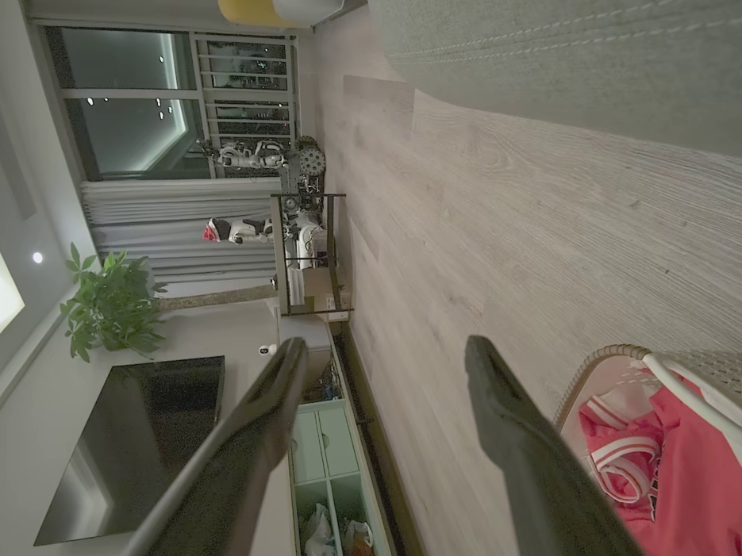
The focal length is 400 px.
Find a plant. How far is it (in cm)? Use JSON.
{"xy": [109, 305], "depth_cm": 331.1}
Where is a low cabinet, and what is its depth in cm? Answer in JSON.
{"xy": [324, 443], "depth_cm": 190.4}
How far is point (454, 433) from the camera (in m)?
1.194
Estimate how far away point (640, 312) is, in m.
0.530
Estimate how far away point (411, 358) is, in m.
1.526
